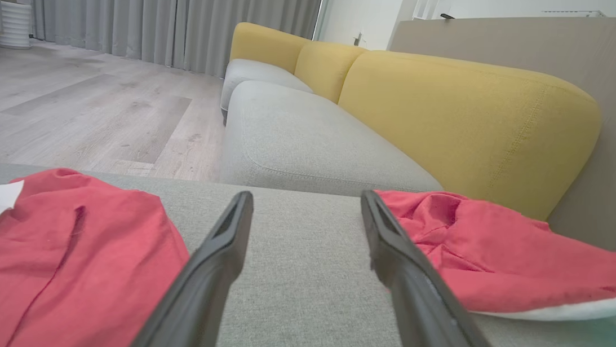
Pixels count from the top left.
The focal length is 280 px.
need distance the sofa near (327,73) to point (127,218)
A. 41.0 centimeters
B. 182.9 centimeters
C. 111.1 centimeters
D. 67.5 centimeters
B
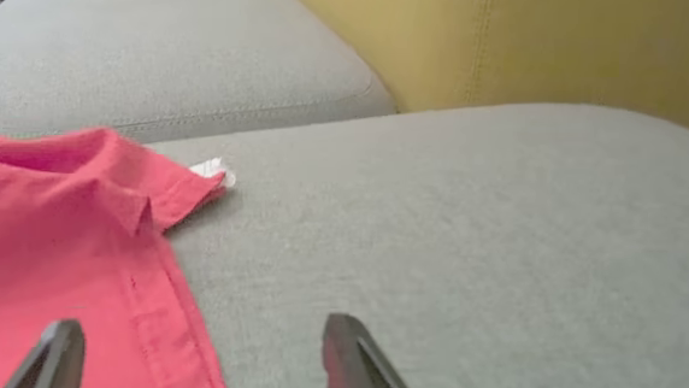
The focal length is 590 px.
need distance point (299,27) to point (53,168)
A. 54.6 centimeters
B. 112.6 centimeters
A
